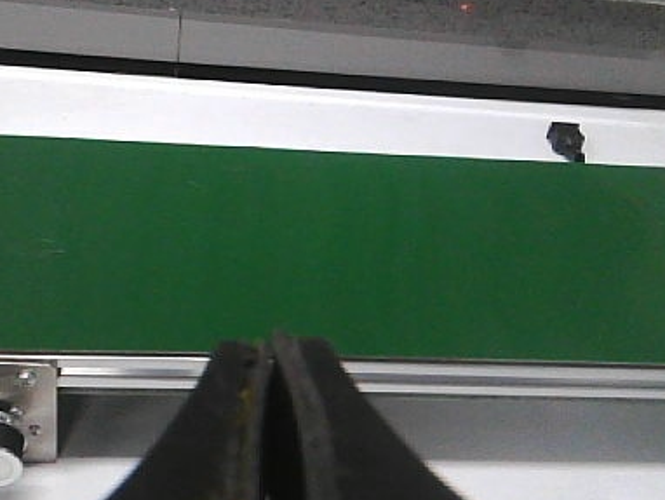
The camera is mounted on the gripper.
What depth would a depth sensor at the camera report for the point at <11, 89>? (in cm)
Answer: The depth of the point at <11, 89> is 59.1 cm.
How far off is the point at <493, 246> from the point at <11, 89>? (in cm)
Answer: From the point at <11, 89> to the point at <493, 246> it is 36.3 cm.
The point at <613, 410> is how far from the camera? (in cm)
Answer: In camera coordinates, the point at <613, 410> has a depth of 46.7 cm.
